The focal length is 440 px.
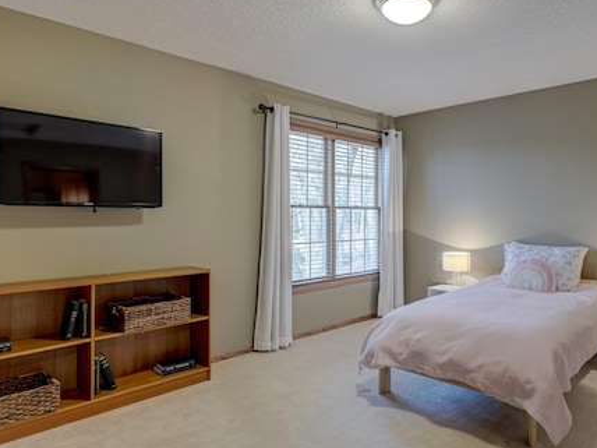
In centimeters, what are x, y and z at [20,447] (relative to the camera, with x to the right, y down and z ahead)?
(-152, 124, 257)

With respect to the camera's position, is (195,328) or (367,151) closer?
(195,328)

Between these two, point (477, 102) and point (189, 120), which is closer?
point (189, 120)

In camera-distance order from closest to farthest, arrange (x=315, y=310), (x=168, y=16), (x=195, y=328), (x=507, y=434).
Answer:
(x=507, y=434), (x=168, y=16), (x=195, y=328), (x=315, y=310)

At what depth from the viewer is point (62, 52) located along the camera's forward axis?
3159mm

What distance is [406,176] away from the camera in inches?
218

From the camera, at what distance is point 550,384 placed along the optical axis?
2163 millimetres

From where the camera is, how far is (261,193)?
4.25 metres

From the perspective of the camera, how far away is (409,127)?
18.1 ft

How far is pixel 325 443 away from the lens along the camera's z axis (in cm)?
243

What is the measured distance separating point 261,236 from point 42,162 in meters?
1.85

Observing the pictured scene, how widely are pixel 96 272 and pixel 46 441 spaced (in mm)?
1108

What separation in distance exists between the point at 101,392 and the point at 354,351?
2116 mm

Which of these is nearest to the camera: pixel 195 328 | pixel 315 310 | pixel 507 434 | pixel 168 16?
pixel 507 434

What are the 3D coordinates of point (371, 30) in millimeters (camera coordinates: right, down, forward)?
(519, -1348, 3050)

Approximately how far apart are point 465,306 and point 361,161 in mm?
2614

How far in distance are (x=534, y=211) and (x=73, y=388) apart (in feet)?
14.3

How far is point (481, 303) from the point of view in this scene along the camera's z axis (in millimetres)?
3148

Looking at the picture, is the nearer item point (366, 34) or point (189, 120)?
point (366, 34)

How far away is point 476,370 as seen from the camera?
7.88 feet

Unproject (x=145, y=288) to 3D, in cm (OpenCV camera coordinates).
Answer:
(-116, 50, 351)

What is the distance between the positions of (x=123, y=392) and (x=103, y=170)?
1511 mm

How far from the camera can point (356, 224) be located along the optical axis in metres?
5.17
